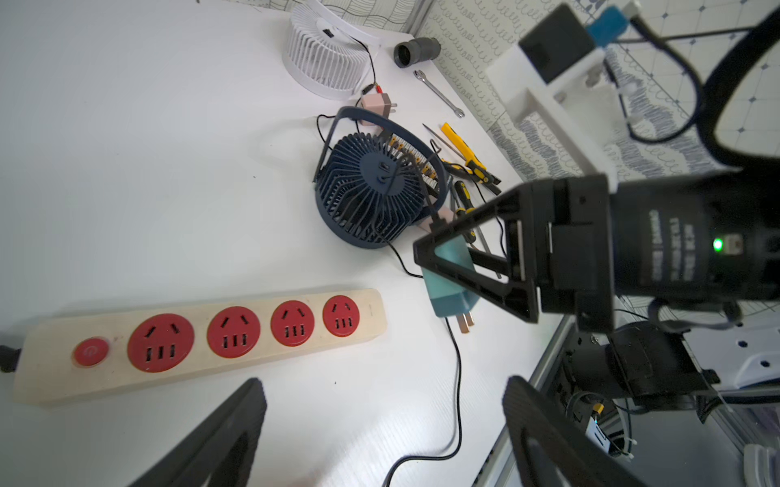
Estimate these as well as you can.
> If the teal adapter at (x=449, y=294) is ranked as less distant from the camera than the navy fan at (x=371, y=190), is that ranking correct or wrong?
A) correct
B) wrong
A)
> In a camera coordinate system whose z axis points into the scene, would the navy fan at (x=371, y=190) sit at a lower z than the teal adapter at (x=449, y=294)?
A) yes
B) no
B)
